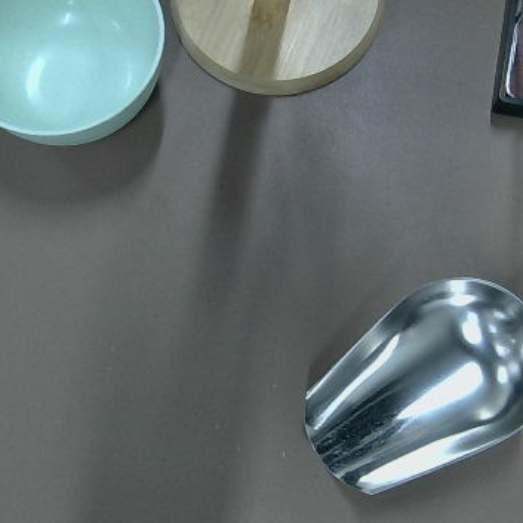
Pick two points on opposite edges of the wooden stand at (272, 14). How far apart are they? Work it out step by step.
True span: about 14.3 cm
Edges: (174, 14), (380, 14)
Span in pixels = 380 - 174 = 206 px
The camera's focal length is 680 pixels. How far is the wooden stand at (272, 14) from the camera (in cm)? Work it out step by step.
Depth = focal length * true span / span in pixels = 680 * 14.3 / 206 = 47.2 cm
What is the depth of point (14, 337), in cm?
43.8
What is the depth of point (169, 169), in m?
0.46
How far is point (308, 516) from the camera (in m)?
0.41
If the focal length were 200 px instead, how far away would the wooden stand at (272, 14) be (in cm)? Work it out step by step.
Depth = focal length * true span / span in pixels = 200 * 14.3 / 206 = 13.9 cm
